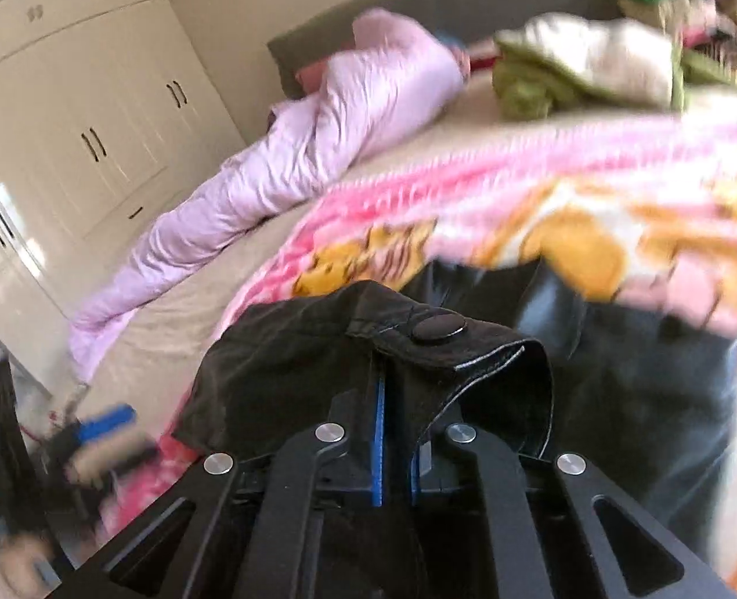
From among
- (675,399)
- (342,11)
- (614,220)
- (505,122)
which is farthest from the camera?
(342,11)

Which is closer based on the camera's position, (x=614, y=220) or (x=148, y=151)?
(x=614, y=220)

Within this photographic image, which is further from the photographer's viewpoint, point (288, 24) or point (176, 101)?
point (176, 101)

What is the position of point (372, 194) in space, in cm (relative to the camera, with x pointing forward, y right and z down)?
(63.5, 0.6, -19.2)

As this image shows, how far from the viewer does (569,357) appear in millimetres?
240

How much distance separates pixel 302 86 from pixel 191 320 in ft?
5.930

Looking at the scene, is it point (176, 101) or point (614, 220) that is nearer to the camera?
point (614, 220)

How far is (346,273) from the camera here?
18.91 inches

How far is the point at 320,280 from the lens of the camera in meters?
0.495

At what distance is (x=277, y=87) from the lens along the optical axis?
2142 mm

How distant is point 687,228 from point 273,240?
75.1cm

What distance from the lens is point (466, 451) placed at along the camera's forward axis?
0.073 metres

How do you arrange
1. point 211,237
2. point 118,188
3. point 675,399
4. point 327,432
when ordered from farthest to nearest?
point 118,188, point 211,237, point 675,399, point 327,432

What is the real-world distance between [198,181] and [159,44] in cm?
115.9

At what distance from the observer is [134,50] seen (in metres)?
1.609

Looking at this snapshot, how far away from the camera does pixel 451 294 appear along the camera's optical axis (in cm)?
35.2

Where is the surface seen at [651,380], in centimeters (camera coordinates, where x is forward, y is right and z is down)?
(17.4, 18.3, 5.8)

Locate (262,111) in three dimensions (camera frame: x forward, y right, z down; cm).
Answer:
(234.4, -83.2, -139.8)

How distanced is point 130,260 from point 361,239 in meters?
0.756

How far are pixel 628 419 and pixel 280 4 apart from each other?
8.413 ft

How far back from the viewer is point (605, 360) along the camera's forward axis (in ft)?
0.680

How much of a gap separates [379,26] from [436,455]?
130.2 centimetres

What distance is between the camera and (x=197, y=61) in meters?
2.097
